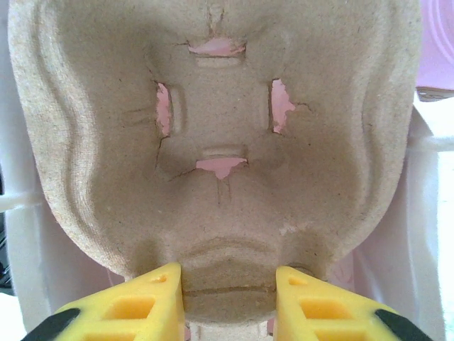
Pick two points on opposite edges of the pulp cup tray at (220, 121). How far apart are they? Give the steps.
Physical span ≈ 10.0 cm
Opposite edges: (38, 170), (401, 170)
Apparent span = 401 − 38 = 363 px
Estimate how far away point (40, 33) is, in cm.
6.4
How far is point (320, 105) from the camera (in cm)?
8.9
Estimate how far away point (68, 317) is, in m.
0.061
